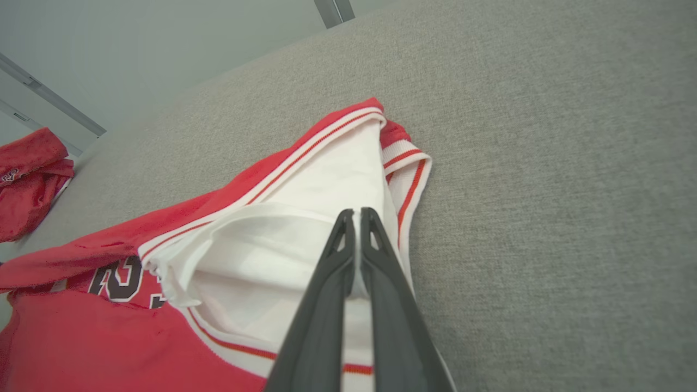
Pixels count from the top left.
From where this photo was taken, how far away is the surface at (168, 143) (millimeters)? 315 millimeters
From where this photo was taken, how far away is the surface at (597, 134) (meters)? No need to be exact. 0.13 meters
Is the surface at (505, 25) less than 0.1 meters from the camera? No
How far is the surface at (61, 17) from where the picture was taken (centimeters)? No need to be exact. 60 centimeters
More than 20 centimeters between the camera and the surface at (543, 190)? No
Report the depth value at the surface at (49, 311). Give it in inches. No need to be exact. 9 inches
